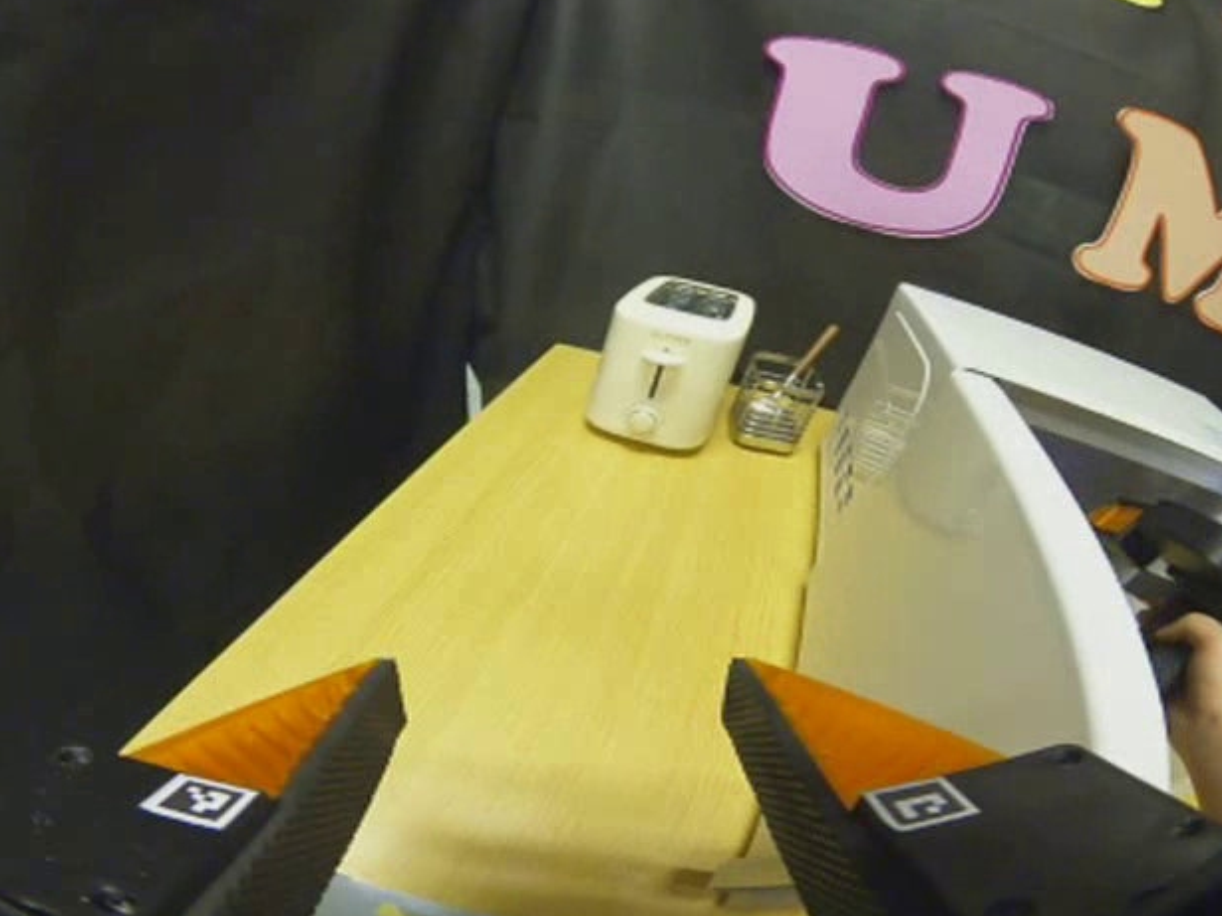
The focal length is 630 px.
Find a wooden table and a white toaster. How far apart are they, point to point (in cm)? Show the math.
Wooden table: pixel (531, 587), depth ≈ 46.2 cm
White toaster: pixel (670, 360), depth ≈ 59.0 cm
Difference across the image ≈ 24.3 cm
Depth difference = 59.0 - 46.2 = 12.8 cm
Straight-line distance = sqrt(difference across the image^2 + depth difference^2) = sqrt(24.3^2 + 12.8^2) = 27.5 cm
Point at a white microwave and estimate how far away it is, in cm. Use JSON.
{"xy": [887, 448], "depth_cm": 45.4}
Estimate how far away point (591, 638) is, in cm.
42.2
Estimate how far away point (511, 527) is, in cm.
52.2
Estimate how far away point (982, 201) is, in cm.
58.5
